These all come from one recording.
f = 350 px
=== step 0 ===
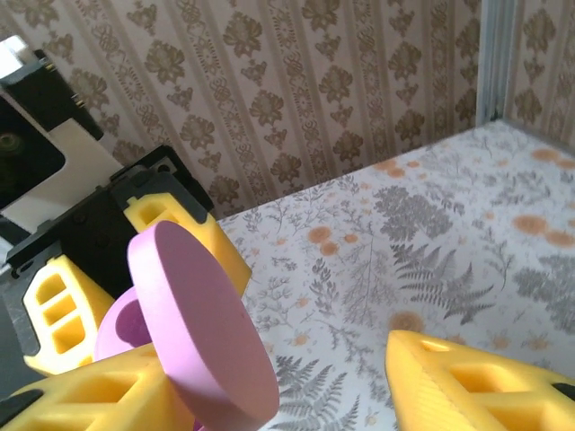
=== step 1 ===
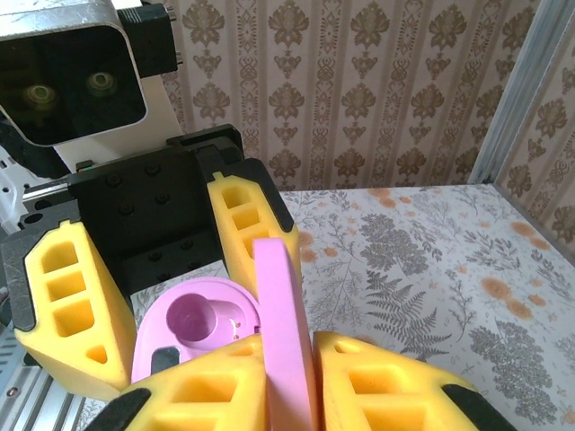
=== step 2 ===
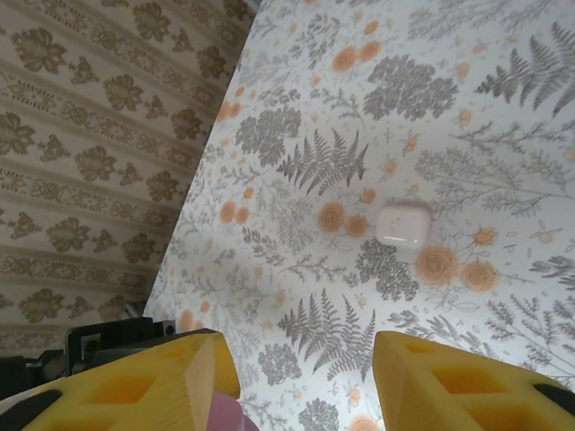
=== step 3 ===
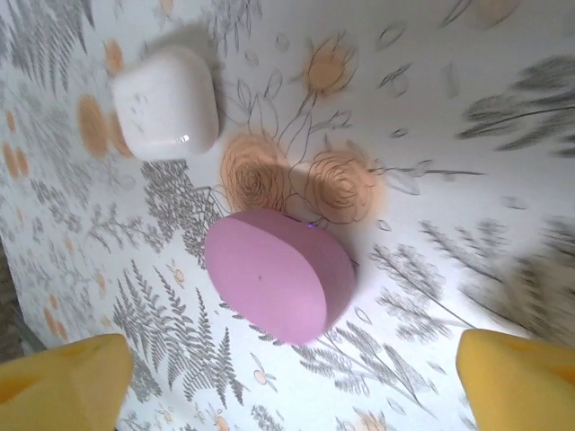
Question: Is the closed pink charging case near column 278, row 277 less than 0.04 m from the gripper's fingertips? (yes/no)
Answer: yes

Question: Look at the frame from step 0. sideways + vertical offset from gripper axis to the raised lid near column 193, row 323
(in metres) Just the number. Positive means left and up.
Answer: (+0.022, +0.020)

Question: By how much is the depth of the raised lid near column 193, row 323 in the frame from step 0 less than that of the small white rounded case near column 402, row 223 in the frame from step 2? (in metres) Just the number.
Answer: 0.298

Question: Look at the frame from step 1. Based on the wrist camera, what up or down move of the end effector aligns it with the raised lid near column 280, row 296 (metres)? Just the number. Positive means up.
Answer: +0.025

